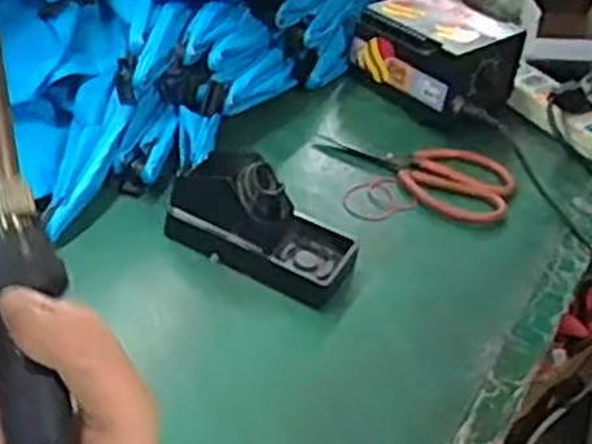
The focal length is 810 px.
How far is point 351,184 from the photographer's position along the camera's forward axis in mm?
754

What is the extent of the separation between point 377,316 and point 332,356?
55 millimetres

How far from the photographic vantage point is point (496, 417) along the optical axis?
1.925ft

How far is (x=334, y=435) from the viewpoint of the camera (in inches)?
21.90

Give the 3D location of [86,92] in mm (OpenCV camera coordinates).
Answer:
(-189, -117, 718)

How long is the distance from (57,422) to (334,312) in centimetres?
45.9

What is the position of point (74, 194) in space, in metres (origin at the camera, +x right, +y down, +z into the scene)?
(-0.183, -0.022, 0.657)

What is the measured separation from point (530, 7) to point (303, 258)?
1.259 feet

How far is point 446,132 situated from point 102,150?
13.27 inches

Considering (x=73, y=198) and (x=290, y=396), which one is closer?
(x=290, y=396)

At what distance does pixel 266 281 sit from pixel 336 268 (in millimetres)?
58

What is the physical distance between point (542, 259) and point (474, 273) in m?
0.07

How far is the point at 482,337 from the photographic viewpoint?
638 millimetres

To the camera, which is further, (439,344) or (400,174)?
(400,174)

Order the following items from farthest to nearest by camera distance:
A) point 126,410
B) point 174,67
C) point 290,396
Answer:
point 174,67 > point 290,396 > point 126,410

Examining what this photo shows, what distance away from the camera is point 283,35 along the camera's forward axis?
2.567 feet

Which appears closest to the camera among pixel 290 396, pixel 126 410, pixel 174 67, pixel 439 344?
pixel 126 410

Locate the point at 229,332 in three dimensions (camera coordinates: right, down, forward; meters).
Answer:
(-0.050, 0.083, 0.608)

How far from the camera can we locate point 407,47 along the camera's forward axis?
2.620ft

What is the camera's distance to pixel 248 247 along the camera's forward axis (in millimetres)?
644

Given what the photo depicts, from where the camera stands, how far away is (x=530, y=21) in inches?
33.56

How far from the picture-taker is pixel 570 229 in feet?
2.37
